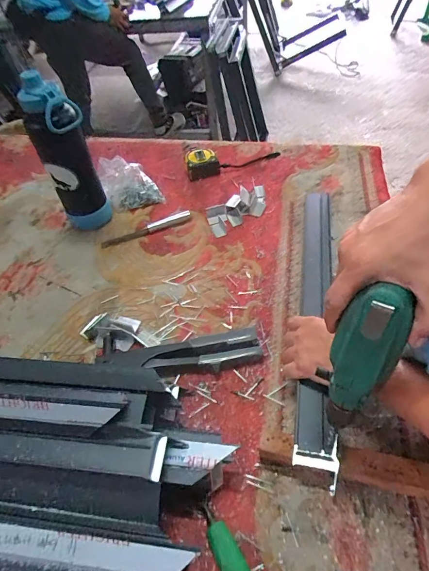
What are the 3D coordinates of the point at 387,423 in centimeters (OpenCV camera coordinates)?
(23.0, 18.4, 47.7)

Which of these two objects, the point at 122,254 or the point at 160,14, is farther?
the point at 160,14

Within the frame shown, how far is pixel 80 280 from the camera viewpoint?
0.691 meters

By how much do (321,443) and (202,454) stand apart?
5.64 inches

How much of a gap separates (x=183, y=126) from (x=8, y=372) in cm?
222.1

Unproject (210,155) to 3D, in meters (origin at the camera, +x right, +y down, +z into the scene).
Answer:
(-0.010, -0.308, 0.853)

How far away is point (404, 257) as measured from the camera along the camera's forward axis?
281mm

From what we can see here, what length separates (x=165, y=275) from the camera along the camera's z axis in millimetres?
689

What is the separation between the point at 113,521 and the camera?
0.392 m

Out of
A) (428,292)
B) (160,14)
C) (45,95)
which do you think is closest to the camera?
(428,292)

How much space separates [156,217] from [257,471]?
541 millimetres

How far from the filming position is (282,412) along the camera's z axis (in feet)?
1.658

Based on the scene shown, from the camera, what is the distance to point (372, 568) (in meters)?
0.389

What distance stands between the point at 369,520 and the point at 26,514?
392mm

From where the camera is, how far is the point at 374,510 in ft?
1.389

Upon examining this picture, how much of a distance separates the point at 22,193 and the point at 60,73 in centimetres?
186.4

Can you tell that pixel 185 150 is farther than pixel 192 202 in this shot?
Yes

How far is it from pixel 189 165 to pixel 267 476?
0.665 metres

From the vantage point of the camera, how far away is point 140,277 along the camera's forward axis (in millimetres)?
690

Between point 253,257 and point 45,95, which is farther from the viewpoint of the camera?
point 253,257

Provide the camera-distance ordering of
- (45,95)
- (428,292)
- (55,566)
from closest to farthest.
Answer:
(428,292) < (55,566) < (45,95)

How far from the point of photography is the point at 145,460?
0.393 metres

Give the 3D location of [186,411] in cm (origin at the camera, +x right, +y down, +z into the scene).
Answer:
(-4.0, 18.0, 51.1)
